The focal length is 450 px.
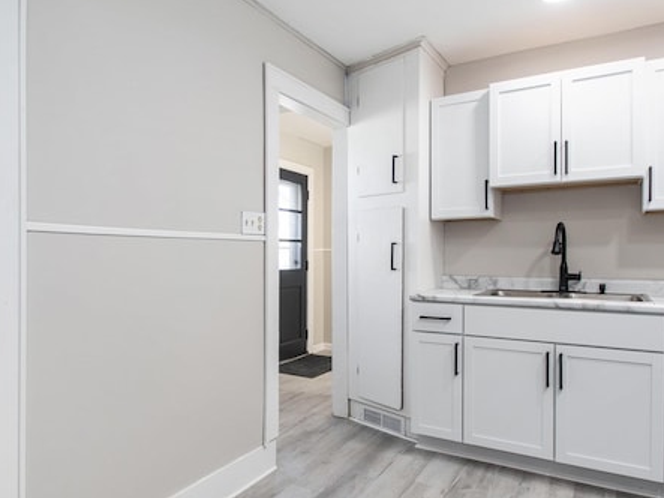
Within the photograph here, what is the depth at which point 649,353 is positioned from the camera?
2.14m

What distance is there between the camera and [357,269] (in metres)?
3.18

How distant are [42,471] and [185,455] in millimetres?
613

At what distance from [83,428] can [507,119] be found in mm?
2688

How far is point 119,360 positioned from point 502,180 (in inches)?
91.2

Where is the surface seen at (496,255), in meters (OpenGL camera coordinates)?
(1.12, -0.05, -3.14)

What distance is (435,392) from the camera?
8.68 feet

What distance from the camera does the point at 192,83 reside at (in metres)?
2.03

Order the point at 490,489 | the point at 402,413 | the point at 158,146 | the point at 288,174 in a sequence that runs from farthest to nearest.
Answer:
the point at 288,174
the point at 402,413
the point at 490,489
the point at 158,146

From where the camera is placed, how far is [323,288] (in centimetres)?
548

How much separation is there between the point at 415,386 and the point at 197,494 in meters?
1.36

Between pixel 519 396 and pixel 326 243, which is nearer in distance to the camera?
pixel 519 396

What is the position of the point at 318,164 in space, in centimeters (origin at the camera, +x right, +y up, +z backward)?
(-17, 102, -555)

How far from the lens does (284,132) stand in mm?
4932

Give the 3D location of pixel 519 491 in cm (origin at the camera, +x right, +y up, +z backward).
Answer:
(92, -119, -222)

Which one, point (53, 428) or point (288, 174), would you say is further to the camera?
point (288, 174)

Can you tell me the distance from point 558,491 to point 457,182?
182 centimetres

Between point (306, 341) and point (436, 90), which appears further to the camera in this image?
point (306, 341)

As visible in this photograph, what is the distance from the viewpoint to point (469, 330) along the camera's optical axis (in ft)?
8.40

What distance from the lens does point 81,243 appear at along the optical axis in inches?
61.8

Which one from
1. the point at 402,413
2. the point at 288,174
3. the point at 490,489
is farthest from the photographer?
the point at 288,174

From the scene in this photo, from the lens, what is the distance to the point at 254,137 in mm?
2376

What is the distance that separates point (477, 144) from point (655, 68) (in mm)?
952
